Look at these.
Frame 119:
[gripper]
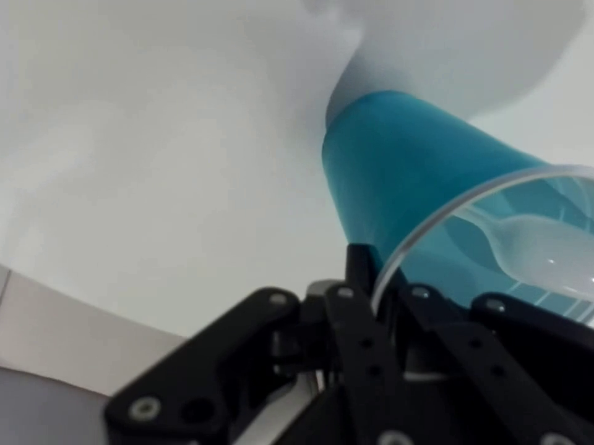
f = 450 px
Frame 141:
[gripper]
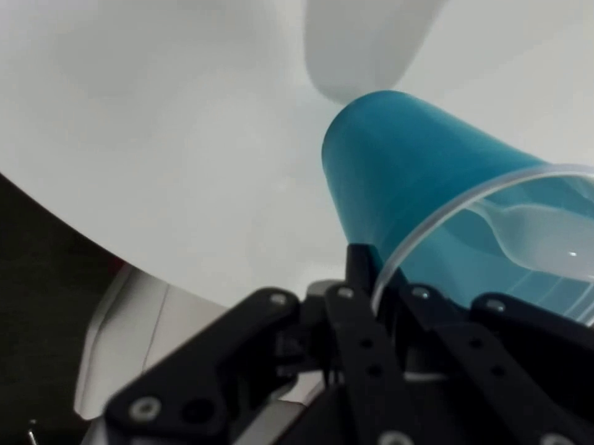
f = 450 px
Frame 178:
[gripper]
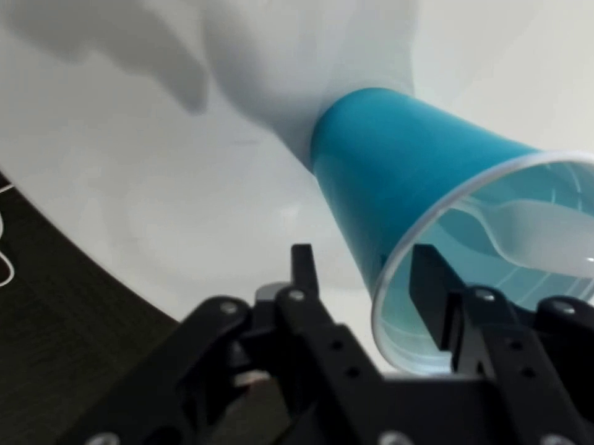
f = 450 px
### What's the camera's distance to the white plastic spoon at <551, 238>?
Roughly 16.9 centimetres

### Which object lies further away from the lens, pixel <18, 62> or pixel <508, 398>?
Pixel <18, 62>

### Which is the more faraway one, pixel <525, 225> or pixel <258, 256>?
Pixel <258, 256>

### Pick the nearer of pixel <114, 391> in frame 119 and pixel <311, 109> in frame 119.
Pixel <311, 109> in frame 119

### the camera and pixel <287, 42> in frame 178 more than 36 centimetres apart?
No

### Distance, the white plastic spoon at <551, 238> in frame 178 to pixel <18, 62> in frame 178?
Roughly 21.3 centimetres

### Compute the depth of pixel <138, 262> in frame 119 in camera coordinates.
Roughly 29.5 centimetres

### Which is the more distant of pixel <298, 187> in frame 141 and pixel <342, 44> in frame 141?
Pixel <298, 187> in frame 141

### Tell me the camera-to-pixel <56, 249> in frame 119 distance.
Roughly 28.1 centimetres

